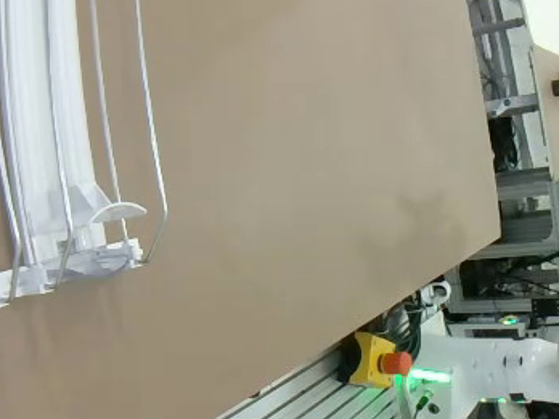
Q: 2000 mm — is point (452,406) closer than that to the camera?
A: yep
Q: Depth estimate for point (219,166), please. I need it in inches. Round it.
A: ~21 in
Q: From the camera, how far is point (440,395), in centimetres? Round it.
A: ~98 cm
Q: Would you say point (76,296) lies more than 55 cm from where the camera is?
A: nope
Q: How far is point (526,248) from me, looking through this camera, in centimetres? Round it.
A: ~253 cm
